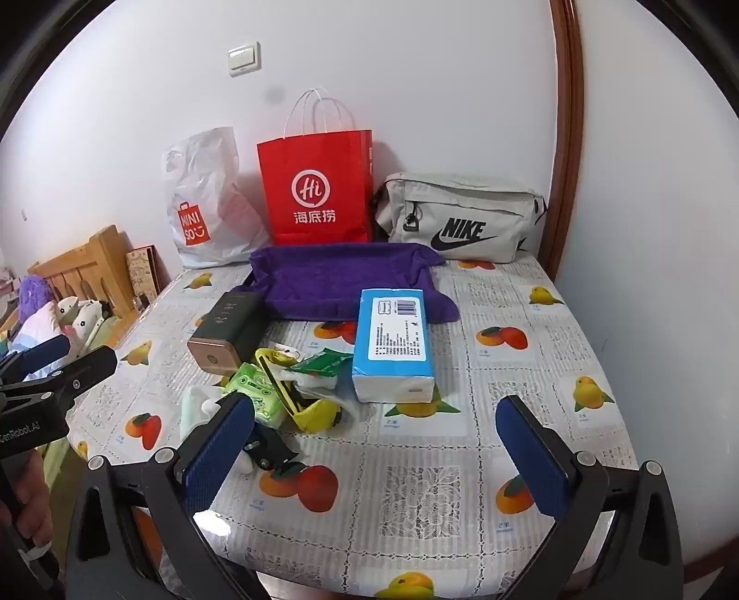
1. Say how far the spot at pixel (535, 367) is from the spot at pixel (288, 427).
(a) 607 mm
(b) 339 mm
(b) 339 mm
2. Compare the depth of the spot at pixel (521, 187) and the spot at pixel (288, 427). Which is farther?
(a) the spot at pixel (521, 187)
(b) the spot at pixel (288, 427)
(a) the spot at pixel (521, 187)
3. How far away does the spot at pixel (535, 367) sit from the point where this was shot?
(a) 357 mm
(b) 731 mm
(a) 357 mm
4. Has the spot at pixel (272, 273) got more than 1000 mm of space between it and the camera?
(a) Yes
(b) No
(b) No
5. Along the viewing direction, how far away is the spot at pixel (436, 293)?
(a) 445 mm
(b) 923 mm
(a) 445 mm
6. Taking the spot at pixel (513, 447) as the closer one, how much farther is the spot at pixel (287, 136)?
(a) 892 mm
(b) 492 mm
(b) 492 mm
